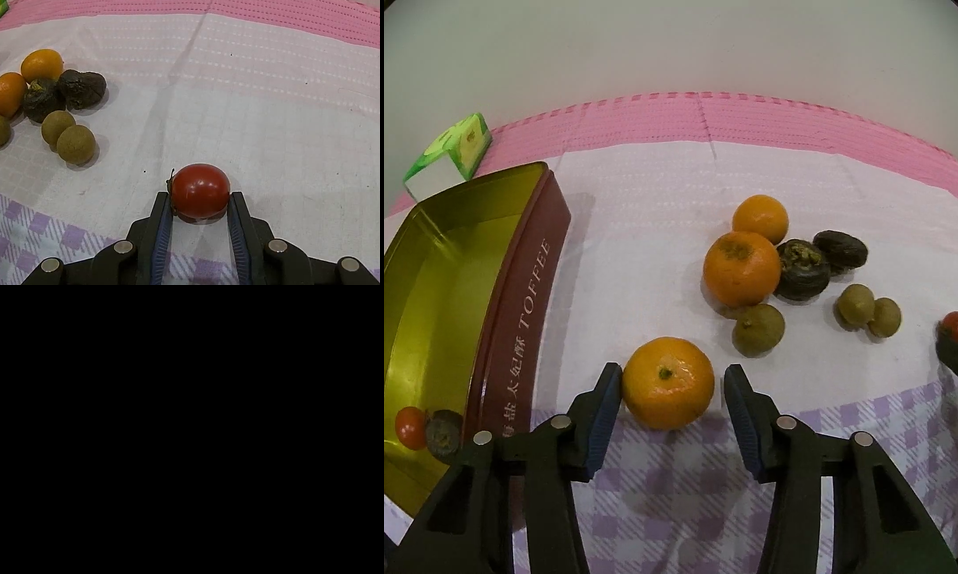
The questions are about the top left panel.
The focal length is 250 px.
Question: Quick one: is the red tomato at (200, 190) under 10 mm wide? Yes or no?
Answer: No

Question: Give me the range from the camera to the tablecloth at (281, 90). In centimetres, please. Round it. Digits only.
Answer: 18

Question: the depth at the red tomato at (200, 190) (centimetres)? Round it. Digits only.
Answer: 11

